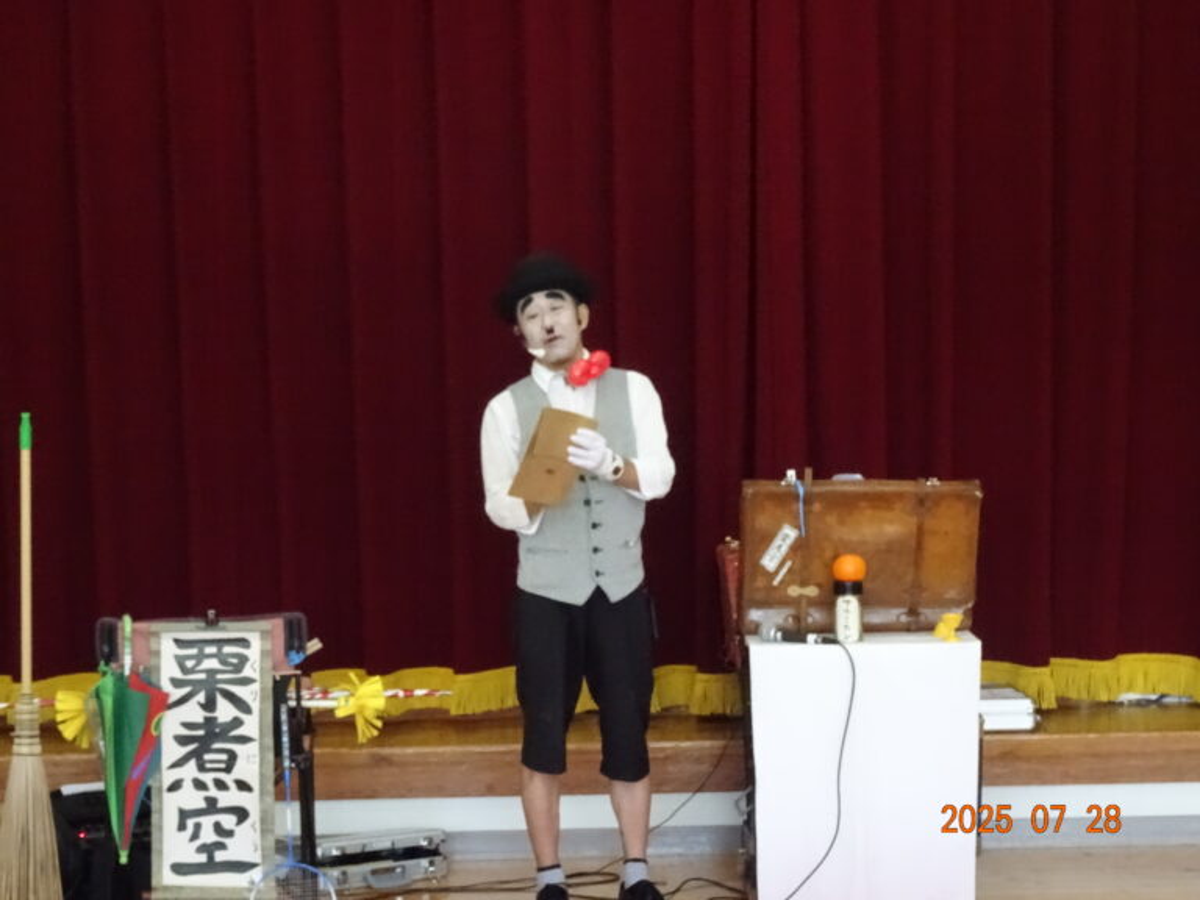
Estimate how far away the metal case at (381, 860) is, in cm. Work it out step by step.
Edge pixels: (317, 865), (445, 857)
Actual span ≈ 36.7 cm
Apparent span = √((445 − 317)² + (865 − 857)²) = 128 px
Focal length ≈ 2700 px
Depth = focal length × actual span / apparent span = 2700 × 36.7 / 128 = 774.1 cm
